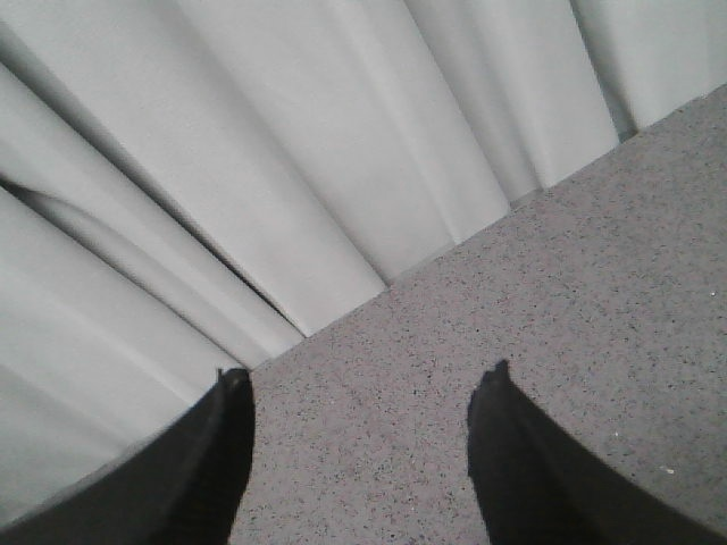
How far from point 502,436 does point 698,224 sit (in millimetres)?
476

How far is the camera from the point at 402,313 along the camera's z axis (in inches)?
22.42

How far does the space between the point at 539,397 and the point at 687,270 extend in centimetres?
16.2

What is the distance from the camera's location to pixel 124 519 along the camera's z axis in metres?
0.064

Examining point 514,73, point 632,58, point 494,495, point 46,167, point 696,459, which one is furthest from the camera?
point 632,58

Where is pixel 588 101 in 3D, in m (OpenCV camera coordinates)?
(0.218, -0.144, 0.548)

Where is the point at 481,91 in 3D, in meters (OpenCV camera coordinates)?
(0.108, -0.147, 0.521)

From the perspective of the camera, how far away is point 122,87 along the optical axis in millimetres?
404

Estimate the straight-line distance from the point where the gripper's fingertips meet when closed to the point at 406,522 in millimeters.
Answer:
364

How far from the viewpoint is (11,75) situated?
1.253 feet

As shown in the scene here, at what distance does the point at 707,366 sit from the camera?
40.9 centimetres

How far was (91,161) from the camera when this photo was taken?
1.400ft

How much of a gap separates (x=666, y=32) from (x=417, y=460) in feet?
1.470

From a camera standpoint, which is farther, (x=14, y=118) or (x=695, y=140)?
(x=695, y=140)

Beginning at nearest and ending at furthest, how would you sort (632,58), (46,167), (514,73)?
1. (46,167)
2. (514,73)
3. (632,58)

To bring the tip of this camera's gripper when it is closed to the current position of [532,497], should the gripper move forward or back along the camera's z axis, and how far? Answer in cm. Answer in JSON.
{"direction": "back", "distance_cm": 3.5}

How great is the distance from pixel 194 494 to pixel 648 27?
57.7 centimetres

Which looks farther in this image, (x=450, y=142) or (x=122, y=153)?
(x=450, y=142)

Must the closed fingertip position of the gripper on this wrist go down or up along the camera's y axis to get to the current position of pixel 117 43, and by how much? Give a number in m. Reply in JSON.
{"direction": "up", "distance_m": 0.175}

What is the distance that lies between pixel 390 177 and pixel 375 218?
0.055m

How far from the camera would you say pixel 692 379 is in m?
0.408

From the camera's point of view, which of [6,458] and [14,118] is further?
[6,458]

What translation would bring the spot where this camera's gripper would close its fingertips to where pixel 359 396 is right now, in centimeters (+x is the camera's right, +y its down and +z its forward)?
(-0.4, 10.5, 41.0)

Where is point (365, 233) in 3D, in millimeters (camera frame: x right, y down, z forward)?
(1, -18, 585)

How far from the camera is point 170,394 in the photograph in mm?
589

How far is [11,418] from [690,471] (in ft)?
1.904

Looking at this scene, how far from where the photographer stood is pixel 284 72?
1.512 feet
